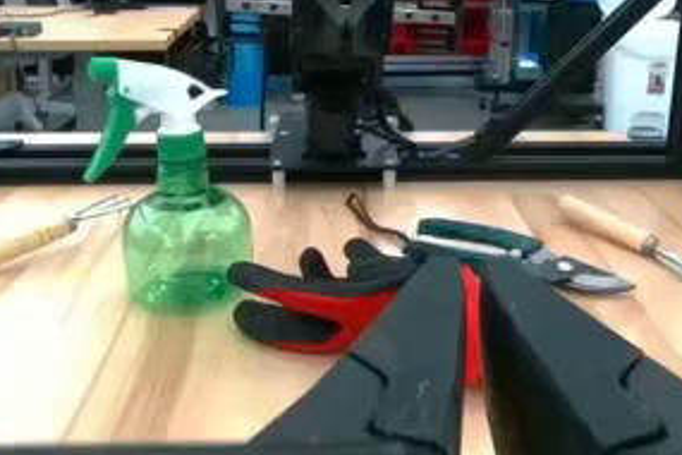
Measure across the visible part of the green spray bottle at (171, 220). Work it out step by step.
True size ≈ 16.1 cm
Edges: (139, 64), (190, 310)
Size in the image = √((190 - 139)² + (310 - 64)²) = 251 px
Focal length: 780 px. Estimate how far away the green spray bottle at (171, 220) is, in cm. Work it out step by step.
Depth = focal length × true size / size in the image = 780 × 16.1 / 251 = 50.0 cm
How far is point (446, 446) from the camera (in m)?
0.063
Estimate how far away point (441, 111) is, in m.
4.496
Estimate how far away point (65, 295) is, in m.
0.529
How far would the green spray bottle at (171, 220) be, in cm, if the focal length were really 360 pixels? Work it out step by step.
Depth = focal length × true size / size in the image = 360 × 16.1 / 251 = 23.1 cm
